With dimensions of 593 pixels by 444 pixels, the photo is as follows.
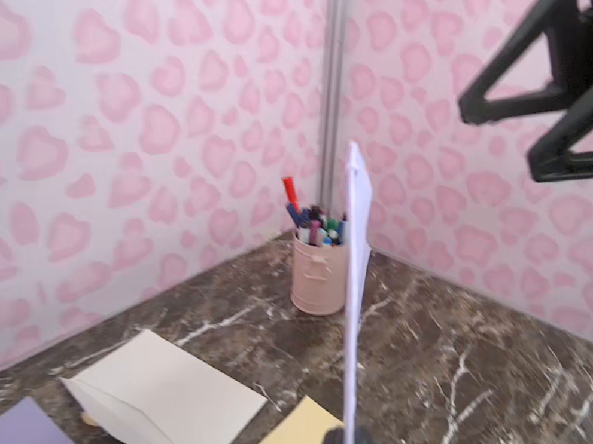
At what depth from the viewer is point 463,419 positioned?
47.7 centimetres

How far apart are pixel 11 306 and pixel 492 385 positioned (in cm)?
64.8

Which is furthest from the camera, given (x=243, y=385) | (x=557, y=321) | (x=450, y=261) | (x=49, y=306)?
(x=450, y=261)

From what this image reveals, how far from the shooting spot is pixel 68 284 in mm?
620

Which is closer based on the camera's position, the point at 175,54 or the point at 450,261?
the point at 175,54

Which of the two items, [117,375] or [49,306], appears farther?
[49,306]

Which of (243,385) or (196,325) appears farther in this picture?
(196,325)

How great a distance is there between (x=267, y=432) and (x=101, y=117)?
0.441 meters

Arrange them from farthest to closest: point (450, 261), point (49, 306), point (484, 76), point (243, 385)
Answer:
1. point (450, 261)
2. point (49, 306)
3. point (243, 385)
4. point (484, 76)

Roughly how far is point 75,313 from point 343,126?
0.618 m

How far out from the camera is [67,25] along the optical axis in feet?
1.731

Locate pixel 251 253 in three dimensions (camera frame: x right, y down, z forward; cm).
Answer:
(-8.4, 5.8, 82.4)

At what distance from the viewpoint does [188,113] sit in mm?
677

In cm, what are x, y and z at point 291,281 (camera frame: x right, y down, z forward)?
(-0.4, 10.2, 73.8)

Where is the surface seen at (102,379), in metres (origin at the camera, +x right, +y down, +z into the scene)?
(-0.235, 0.183, 0.535)

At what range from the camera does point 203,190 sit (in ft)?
2.433

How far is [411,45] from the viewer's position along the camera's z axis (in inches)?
30.26

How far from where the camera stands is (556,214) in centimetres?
67.0

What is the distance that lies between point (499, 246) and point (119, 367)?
0.675m

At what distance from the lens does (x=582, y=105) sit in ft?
0.468

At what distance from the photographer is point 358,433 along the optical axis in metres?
0.089

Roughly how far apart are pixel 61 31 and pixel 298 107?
0.437m

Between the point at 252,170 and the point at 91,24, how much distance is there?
344mm
